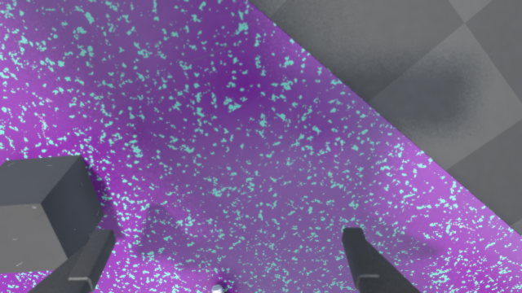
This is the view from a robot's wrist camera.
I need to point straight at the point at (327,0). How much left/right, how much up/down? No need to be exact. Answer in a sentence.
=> To center the point at (327,0) on the tool axis, the gripper moves 4 centimetres to the right and 8 centimetres up.
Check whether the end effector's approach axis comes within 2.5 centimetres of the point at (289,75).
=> No
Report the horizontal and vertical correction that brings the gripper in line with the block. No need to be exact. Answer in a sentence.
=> In the plane perpendicular to the gripper's axis, the tool must move to align with the block by 6 centimetres to the left and 1 centimetre up.
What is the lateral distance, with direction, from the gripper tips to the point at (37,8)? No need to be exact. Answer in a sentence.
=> The lateral shift required before the jaws line up with the point at (37,8) is 6 centimetres to the left.
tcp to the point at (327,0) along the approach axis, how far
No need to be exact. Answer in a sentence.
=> The fingertips would draw even with the point at (327,0) after a forward move of 3 centimetres.
